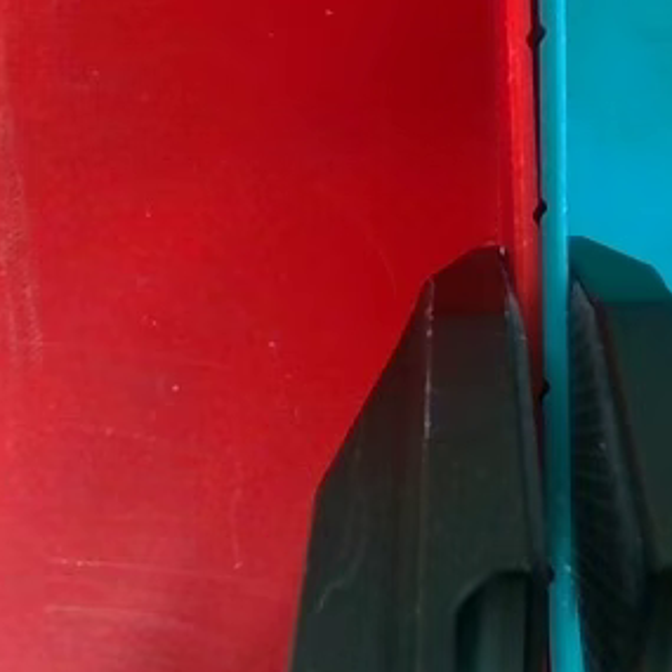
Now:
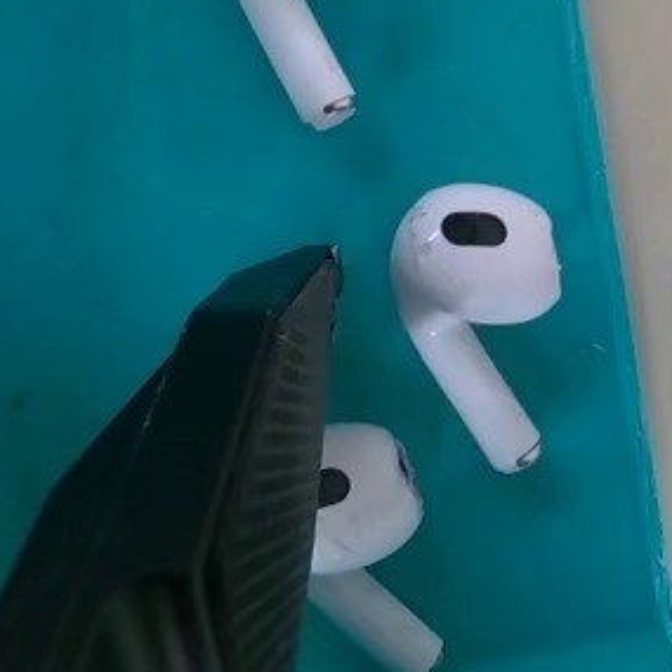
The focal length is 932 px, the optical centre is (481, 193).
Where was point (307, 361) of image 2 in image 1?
on the gripper
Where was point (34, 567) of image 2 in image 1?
on the gripper
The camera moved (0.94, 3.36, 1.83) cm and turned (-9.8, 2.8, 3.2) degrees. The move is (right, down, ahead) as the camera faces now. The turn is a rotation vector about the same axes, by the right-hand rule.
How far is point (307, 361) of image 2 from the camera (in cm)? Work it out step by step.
Same point in image 1: it moves with the camera, so can't triangulate
Depth by eye: about 8.7 cm
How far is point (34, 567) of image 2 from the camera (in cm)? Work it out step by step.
Same point in image 1: it moves with the camera, so can't triangulate
Depth by eye: about 6.1 cm
